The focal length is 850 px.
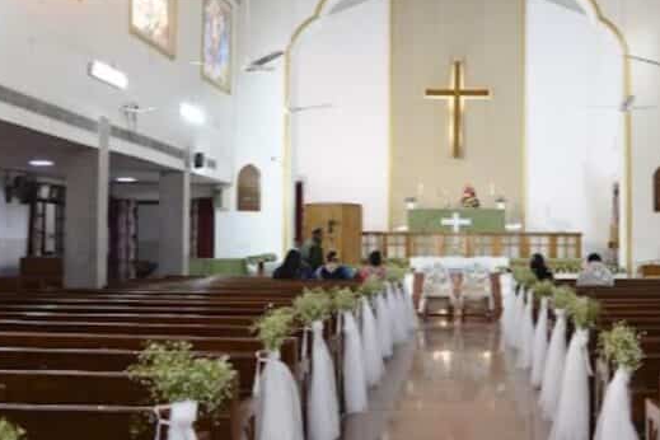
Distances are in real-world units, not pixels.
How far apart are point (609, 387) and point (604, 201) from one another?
15.8m

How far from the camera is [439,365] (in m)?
8.84

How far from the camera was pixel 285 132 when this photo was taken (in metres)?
17.9

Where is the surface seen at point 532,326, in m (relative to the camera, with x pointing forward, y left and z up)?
(8.71, -2.13, -1.12)

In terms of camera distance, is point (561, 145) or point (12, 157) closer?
point (12, 157)

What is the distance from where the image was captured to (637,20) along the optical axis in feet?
54.2

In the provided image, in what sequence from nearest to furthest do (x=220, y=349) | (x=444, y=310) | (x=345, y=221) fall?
(x=220, y=349) < (x=444, y=310) < (x=345, y=221)

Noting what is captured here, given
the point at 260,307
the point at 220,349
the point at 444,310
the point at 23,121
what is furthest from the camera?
the point at 444,310

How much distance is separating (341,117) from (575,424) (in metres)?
15.4

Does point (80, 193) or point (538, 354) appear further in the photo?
point (80, 193)

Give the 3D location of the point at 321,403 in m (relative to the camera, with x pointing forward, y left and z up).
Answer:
(5.32, 0.05, -1.15)

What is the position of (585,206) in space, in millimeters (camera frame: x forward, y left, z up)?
(19092, -5916, 314)

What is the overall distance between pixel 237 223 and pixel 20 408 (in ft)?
47.8

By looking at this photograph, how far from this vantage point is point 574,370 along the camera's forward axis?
521cm

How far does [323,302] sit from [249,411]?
198 cm

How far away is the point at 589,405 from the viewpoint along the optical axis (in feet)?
17.4

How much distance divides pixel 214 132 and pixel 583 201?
28.2 feet

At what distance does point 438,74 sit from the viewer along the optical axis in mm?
19992

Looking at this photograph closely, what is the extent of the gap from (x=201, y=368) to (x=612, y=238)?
1592 cm

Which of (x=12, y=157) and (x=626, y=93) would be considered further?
(x=626, y=93)

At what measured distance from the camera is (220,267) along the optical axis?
16785 mm

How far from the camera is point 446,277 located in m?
14.5

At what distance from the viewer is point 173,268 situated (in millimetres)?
14300
